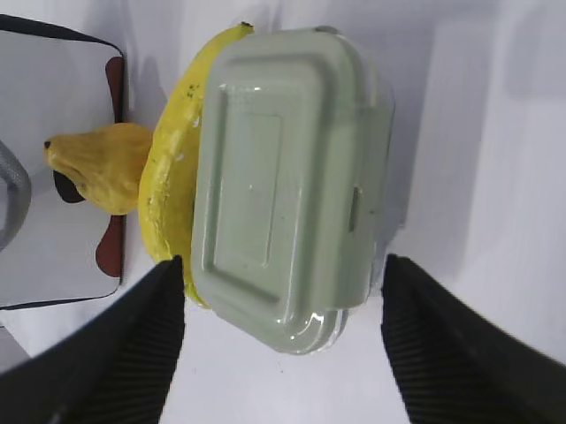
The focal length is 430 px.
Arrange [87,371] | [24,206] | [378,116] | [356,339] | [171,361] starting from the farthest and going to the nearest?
[24,206], [356,339], [378,116], [171,361], [87,371]

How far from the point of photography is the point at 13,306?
1.208ft

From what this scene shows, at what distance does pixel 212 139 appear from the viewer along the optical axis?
0.748 ft

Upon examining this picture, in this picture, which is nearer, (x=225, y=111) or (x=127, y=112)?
(x=225, y=111)

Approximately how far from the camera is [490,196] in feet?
0.623

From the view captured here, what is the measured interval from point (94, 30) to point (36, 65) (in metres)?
0.112

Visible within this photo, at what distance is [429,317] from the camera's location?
0.288 ft

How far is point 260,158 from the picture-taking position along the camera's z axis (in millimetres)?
205

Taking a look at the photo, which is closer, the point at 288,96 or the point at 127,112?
the point at 288,96

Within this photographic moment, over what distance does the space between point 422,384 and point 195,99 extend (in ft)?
0.768

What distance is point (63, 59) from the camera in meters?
0.379

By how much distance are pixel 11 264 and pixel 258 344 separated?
220 millimetres

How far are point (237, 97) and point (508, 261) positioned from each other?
0.145 metres

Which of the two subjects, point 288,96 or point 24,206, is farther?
point 24,206

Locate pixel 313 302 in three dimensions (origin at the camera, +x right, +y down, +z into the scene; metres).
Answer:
(0.012, 0.046, 0.186)

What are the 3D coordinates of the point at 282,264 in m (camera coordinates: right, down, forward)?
(-0.001, 0.031, 0.196)

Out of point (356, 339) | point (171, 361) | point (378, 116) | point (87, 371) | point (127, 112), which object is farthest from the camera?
point (127, 112)

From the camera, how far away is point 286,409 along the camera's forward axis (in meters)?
0.279

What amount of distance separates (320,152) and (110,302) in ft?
1.133

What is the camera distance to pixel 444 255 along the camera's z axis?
0.672 feet

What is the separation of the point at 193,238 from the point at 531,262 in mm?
165

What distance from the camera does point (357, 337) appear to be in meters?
0.239

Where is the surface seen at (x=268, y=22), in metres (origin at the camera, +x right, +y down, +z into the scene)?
(-0.011, -0.112, 0.281)
